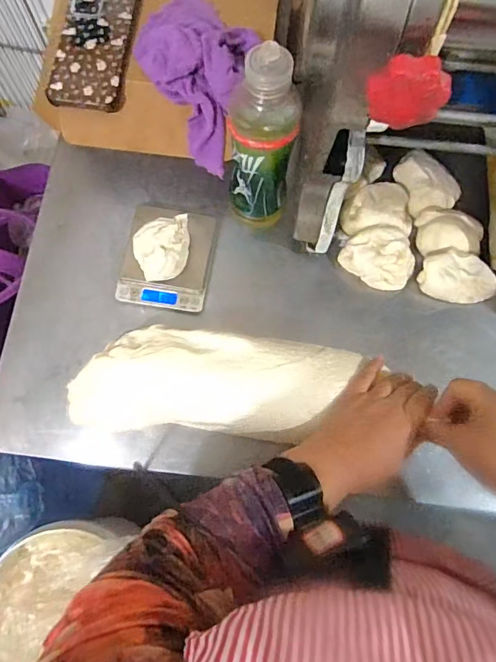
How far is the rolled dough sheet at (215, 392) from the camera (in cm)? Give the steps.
Edges: (76, 375), (340, 392)
Real size ≈ 27.8 cm
Apparent size = √((340 − 76)² + (392 − 375)²) = 265 px
Focal length ≈ 460 px
Depth = focal length × real size ÷ apparent size = 460 × 27.8 ÷ 265 = 48.3 cm
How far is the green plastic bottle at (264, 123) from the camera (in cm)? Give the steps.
Edges: (274, 40), (249, 224)
Real size ≈ 19.4 cm
Apparent size = √((274 − 249)² + (224 − 40)²) = 186 px
Depth = focal length × real size ÷ apparent size = 460 × 19.4 ÷ 186 = 48.0 cm
